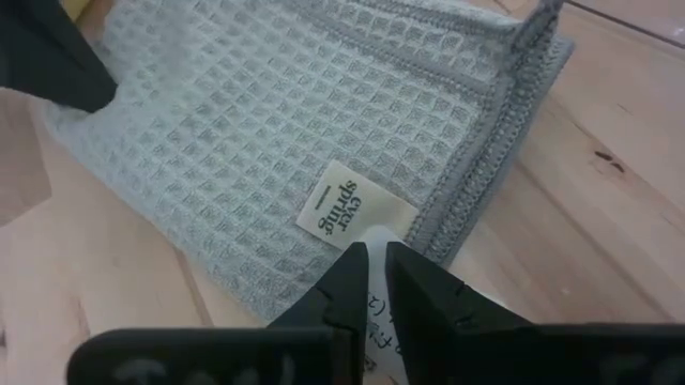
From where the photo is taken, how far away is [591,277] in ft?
0.336

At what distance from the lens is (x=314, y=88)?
0.444ft

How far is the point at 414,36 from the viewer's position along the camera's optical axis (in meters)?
0.129

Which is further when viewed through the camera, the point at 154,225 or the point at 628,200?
the point at 154,225

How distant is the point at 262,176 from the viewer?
12.5 centimetres

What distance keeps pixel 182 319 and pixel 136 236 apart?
3.8 cm

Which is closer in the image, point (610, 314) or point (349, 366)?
point (349, 366)

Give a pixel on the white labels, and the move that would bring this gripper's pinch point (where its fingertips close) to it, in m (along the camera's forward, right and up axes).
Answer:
(378, 287), offset (-0.001, 0.000, -0.010)

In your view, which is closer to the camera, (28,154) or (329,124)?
(329,124)

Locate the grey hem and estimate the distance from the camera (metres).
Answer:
(470, 193), 0.114 metres

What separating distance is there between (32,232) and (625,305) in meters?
0.213

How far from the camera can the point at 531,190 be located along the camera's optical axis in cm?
11.4

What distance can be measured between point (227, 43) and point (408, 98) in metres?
0.082

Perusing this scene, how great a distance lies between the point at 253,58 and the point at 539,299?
13.7 centimetres

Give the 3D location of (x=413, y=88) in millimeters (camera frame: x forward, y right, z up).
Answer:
(128, 26, 39)

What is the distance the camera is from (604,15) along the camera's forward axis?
130mm

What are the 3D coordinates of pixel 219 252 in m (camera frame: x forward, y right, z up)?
(0.117, -0.042, -0.020)

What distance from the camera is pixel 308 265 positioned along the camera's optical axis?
0.113m

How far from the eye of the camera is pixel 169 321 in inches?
4.68
